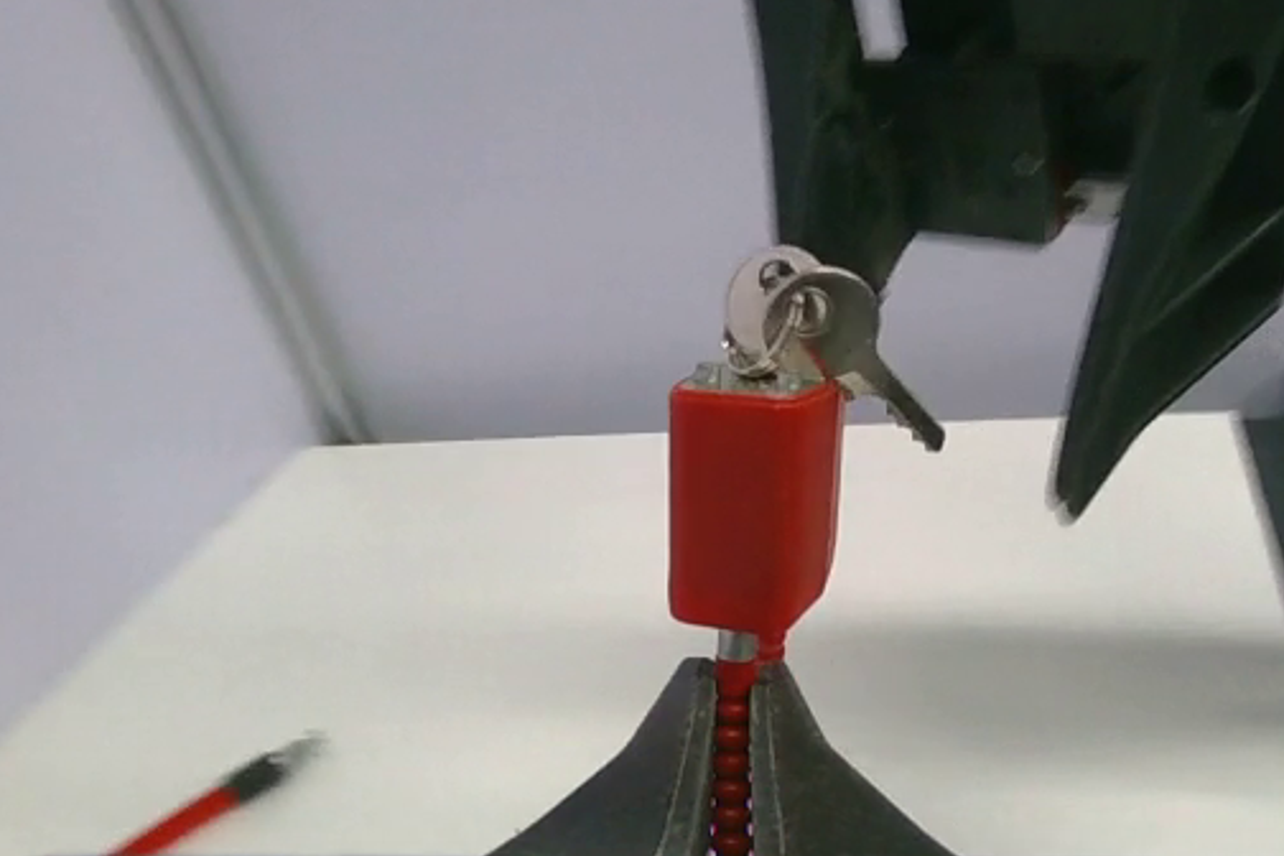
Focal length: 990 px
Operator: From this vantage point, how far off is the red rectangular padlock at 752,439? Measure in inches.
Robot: 5 in
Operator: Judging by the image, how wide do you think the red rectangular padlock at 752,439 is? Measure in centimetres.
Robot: 2 cm
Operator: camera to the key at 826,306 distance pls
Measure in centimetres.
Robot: 12 cm
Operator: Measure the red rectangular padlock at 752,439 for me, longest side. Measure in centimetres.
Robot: 3 cm
